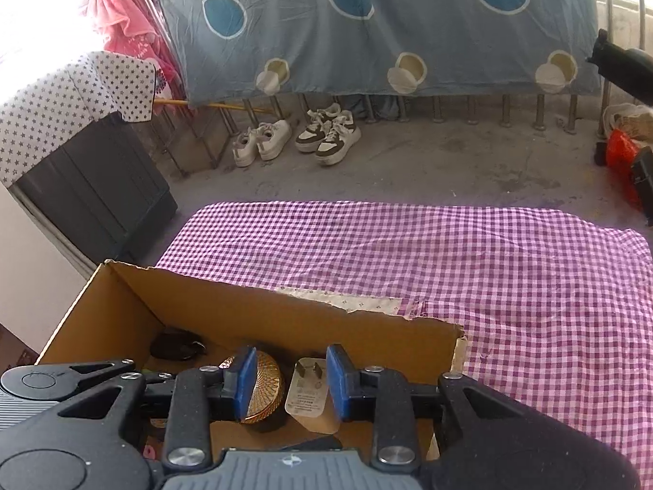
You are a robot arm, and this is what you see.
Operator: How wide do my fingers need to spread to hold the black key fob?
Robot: 1.2 in
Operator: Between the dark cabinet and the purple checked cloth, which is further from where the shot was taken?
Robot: The dark cabinet
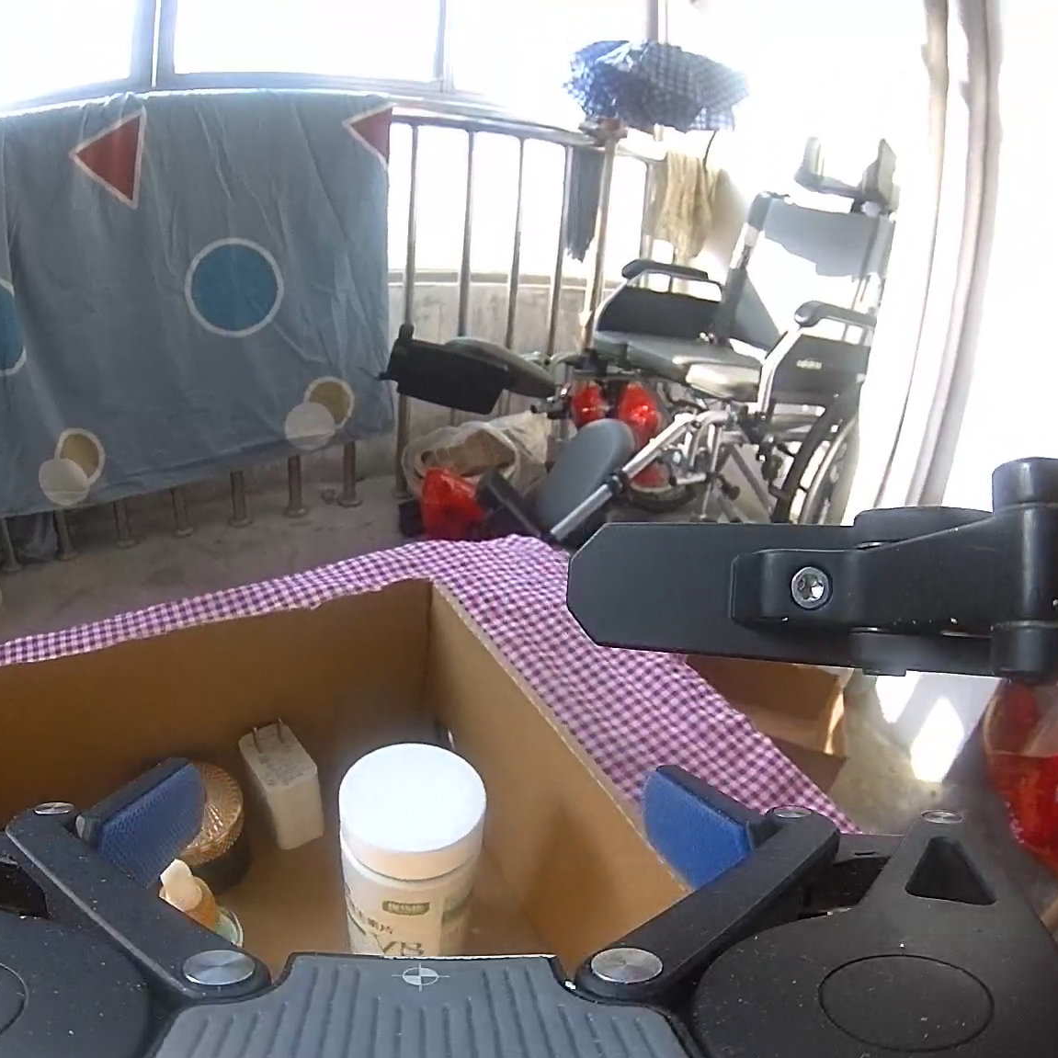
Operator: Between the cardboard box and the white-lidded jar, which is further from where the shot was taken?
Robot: The cardboard box
